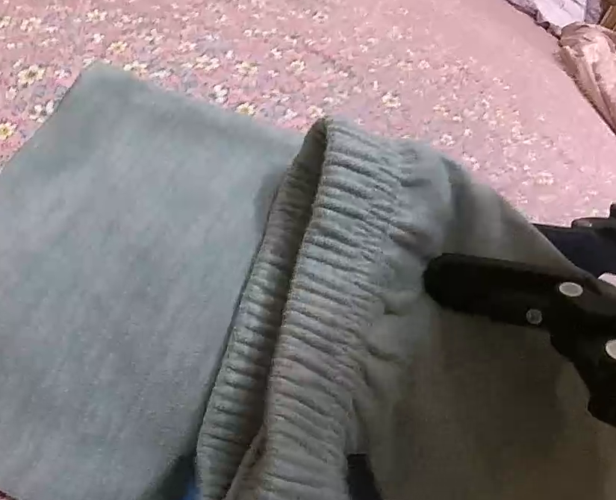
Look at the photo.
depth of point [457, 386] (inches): 4.7
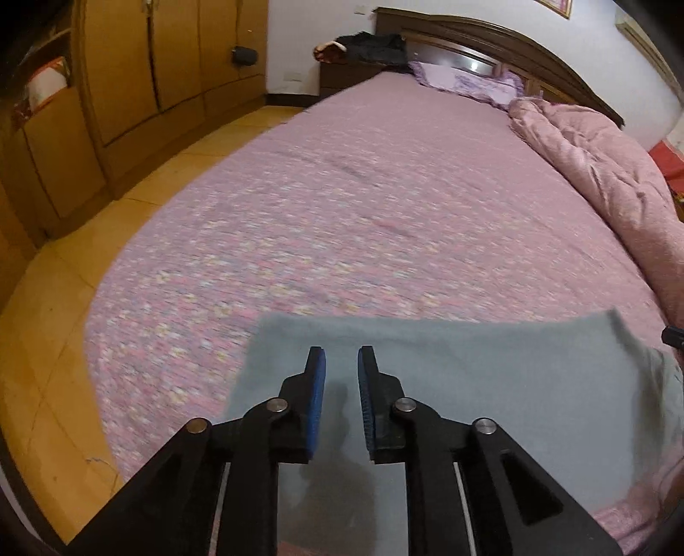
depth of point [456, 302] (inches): 7.3
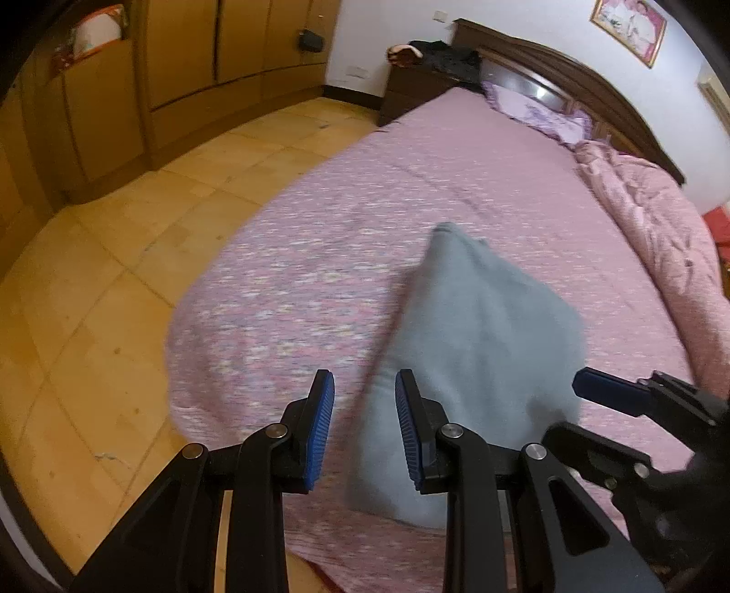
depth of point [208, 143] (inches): 46.1
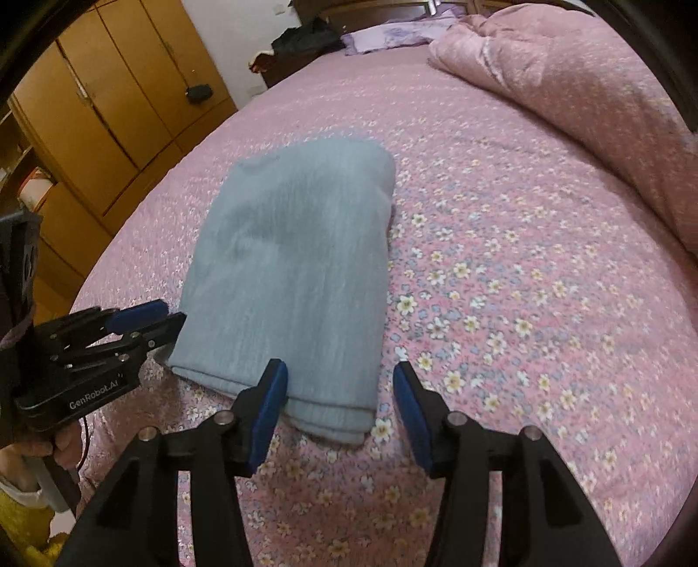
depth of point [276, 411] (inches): 3.6
